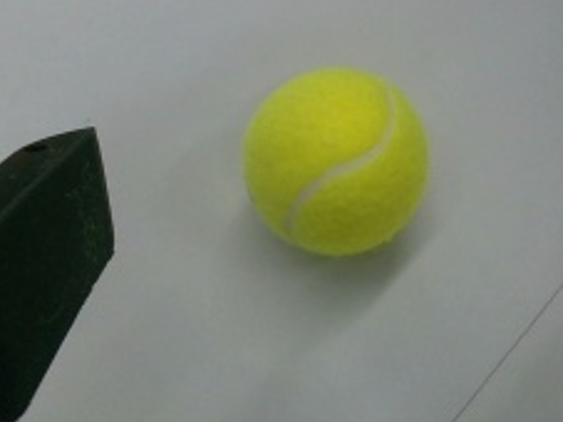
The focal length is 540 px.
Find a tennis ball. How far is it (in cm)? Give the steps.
Position in the image: (336, 150)
Edge pixels: (336, 68), (336, 254)
Size in the image = 254 − 68 = 186 px
Real size ≈ 6.2 cm
Distance from the camera = focal length × real size / size in the image = 540 × 6.2 / 186 = 18.0 cm
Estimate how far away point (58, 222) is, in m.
0.08
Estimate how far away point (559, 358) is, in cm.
19.8
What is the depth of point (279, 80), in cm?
25.3
